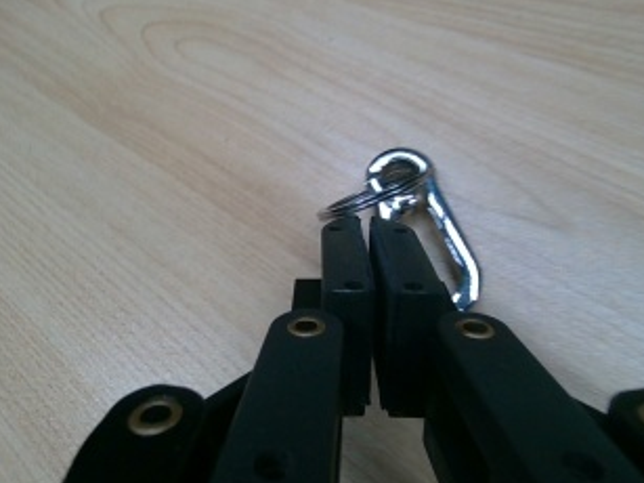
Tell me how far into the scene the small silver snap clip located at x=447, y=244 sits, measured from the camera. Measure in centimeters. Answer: 11.5 cm.
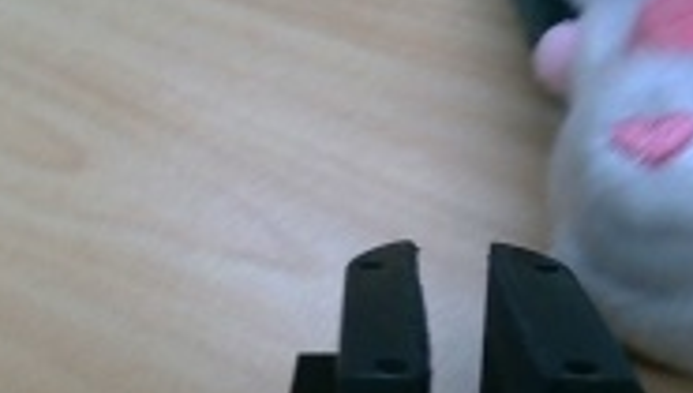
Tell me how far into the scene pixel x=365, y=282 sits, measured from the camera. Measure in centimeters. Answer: 9.1 cm.
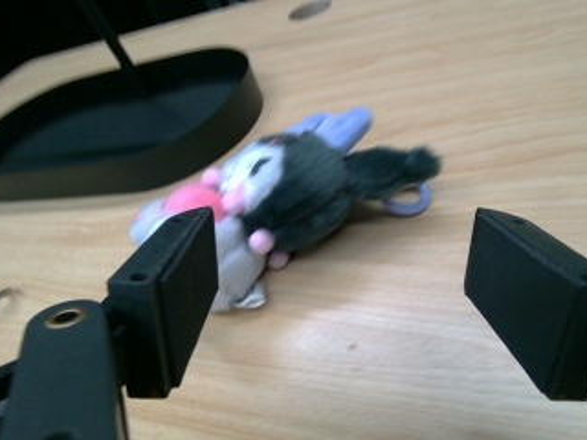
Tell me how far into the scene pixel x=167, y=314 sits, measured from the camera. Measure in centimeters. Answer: 7.1 cm.
